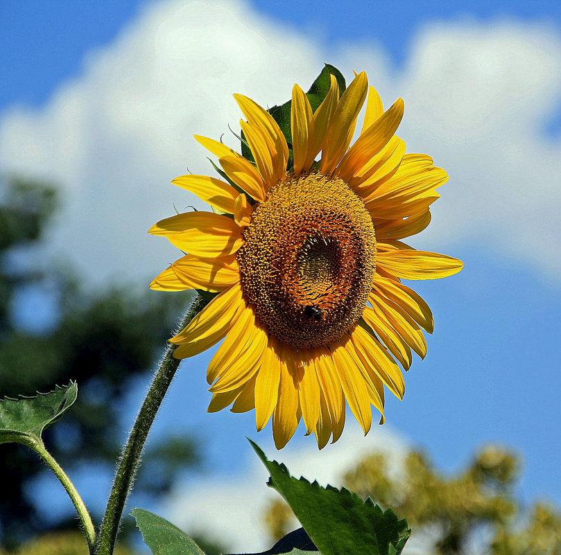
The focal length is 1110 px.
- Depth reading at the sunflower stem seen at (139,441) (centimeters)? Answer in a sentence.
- Seen from the camera, the sunflower stem seen at (139,441) lies at a depth of 57.8cm.
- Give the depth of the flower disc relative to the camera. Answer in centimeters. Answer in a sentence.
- The flower disc appears at a camera distance of 66.2cm.
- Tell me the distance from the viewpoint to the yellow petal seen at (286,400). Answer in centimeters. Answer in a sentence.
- In camera coordinates, the yellow petal seen at (286,400) has a depth of 62.6cm.
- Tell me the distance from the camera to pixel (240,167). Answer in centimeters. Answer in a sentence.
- The depth at pixel (240,167) is 59.9cm.
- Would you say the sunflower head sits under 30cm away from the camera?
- no
